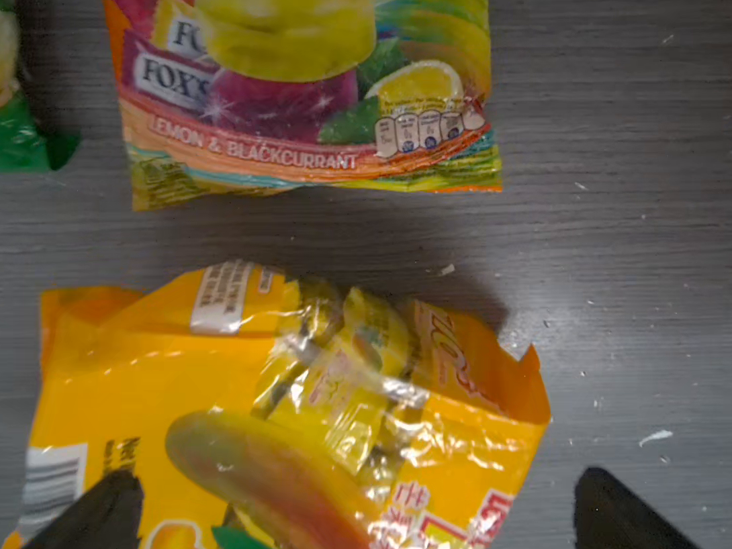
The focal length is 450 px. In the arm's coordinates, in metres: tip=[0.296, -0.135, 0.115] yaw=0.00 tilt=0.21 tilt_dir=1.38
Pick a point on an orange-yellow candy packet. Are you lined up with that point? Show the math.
Orange-yellow candy packet: pixel (324, 427)
Where the gripper would land: (342, 388)
Gap right in the image ≈ -0.006 m
Gap up in the image ≈ -0.013 m
Image right, in the arm's axes = (cos(yaw), sin(yaw)) = (cos(0.00), sin(0.00)) = (1.000, 0.000)
Image up, in the arm's axes = (-sin(yaw), cos(yaw)) = (0.000, 1.000)
Move = gap right · image right + gap up · image up = -0.006 · (1.000, 0.000) + (-0.013) · (0.000, 1.000) = (-0.006, -0.013) m
New position = tip + move = (0.296, -0.135) + (-0.006, -0.013) = (0.290, -0.148) m
Distance to move = √((-0.006)² + (-0.013)²) = 0.014 m
Lined up (within 0.02 m)? 0.014 < 0.02, so yes
